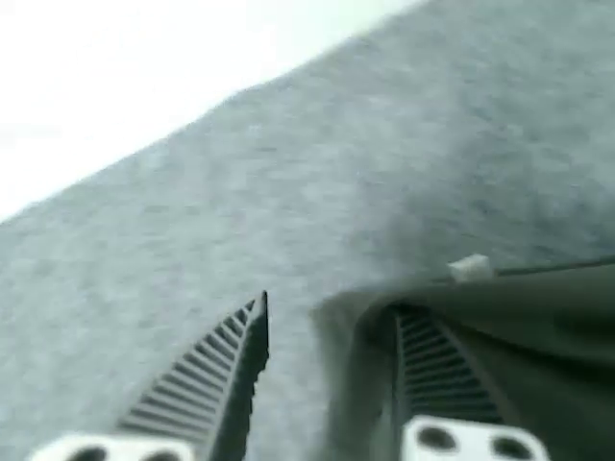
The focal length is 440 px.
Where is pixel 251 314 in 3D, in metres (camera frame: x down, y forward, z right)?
(0.023, 0.115, -0.012)

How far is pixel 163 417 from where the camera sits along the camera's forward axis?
8.2cm

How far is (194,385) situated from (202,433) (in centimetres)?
1.3

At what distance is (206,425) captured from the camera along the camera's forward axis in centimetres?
7.9

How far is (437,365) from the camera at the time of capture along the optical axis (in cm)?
9.5

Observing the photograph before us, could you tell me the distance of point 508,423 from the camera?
78 millimetres

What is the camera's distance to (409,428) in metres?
0.075

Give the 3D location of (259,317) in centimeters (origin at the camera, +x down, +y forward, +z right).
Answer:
(2.4, 11.6, -1.0)

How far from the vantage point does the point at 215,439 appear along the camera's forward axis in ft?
0.251

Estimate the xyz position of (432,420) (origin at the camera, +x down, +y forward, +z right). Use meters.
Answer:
(0.034, 0.078, 0.024)

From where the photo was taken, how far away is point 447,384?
89 millimetres

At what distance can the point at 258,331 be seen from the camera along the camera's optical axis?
11.3 centimetres

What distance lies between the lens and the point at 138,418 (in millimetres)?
81
